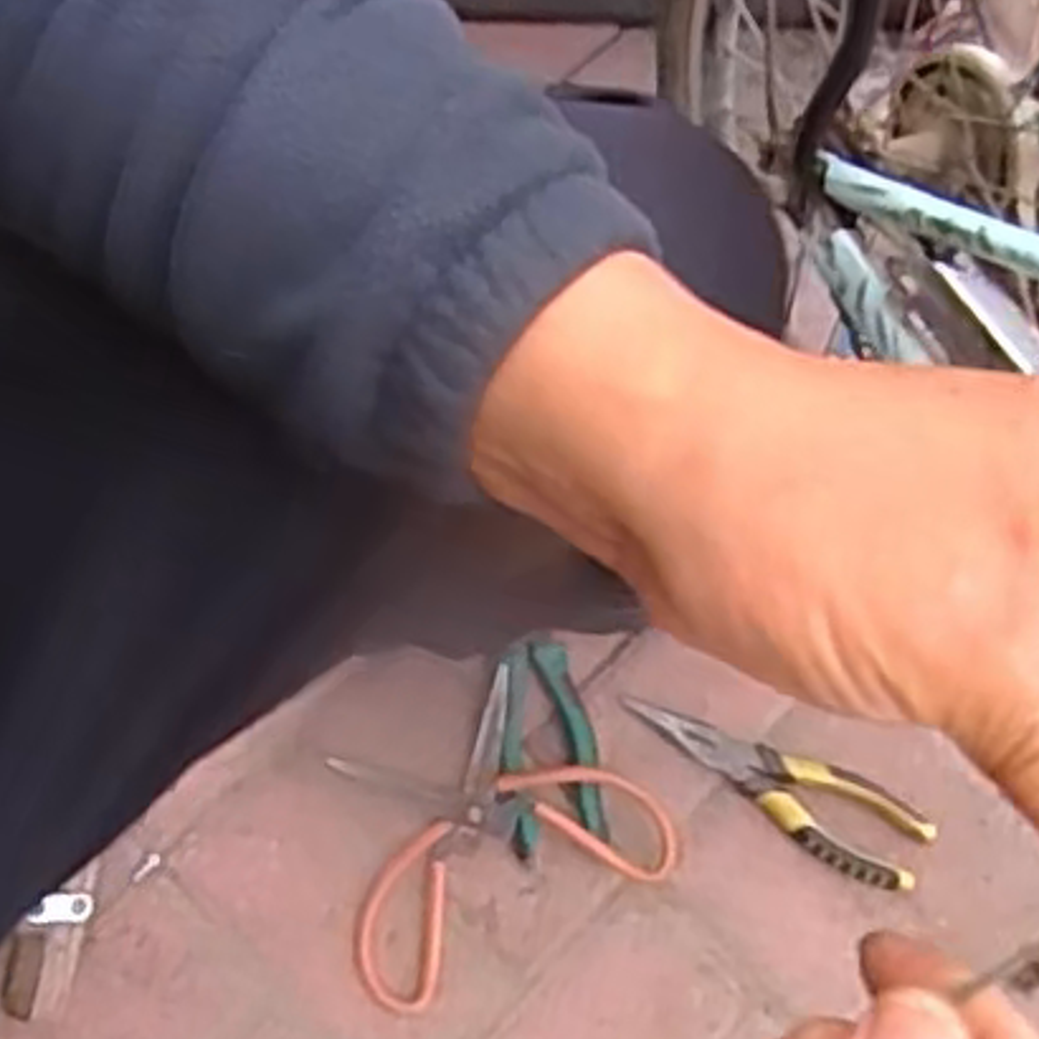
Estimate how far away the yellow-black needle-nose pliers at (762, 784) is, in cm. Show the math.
Opposite edges: (627, 708), (913, 871)
True size across the line of sight ~ 20.0 cm
Size in pixels = sqrt((913 - 627)**2 + (871 - 708)**2) = 329 px
Focal length ~ 1440 px
Distance from the camera = focal length * true size / size in pixels = 1440 * 20.0 / 329 = 87.5 cm
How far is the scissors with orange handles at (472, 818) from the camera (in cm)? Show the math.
Opposite edges: (356, 976), (665, 808)
True size across the line of sight ~ 20.8 cm
Size in pixels = sqrt((665 - 356)**2 + (976 - 808)**2) = 352 px
Distance from the camera = focal length * true size / size in pixels = 1440 * 20.8 / 352 = 85.1 cm
